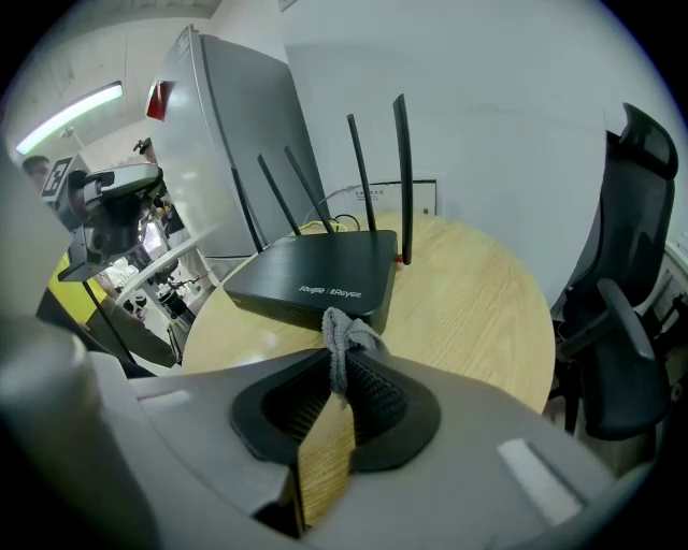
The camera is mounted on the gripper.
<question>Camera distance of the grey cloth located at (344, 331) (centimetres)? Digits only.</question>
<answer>10.7</answer>
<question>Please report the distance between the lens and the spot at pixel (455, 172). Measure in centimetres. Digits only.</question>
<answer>31.5</answer>
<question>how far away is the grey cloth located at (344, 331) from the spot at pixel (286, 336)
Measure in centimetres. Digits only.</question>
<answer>9.6</answer>
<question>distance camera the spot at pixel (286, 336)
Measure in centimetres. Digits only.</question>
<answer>17.0</answer>
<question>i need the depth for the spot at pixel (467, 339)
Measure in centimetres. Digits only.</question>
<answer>11.9</answer>
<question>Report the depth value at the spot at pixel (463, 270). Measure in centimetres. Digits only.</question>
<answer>19.0</answer>
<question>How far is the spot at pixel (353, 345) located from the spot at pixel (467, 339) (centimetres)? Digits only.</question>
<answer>10.8</answer>
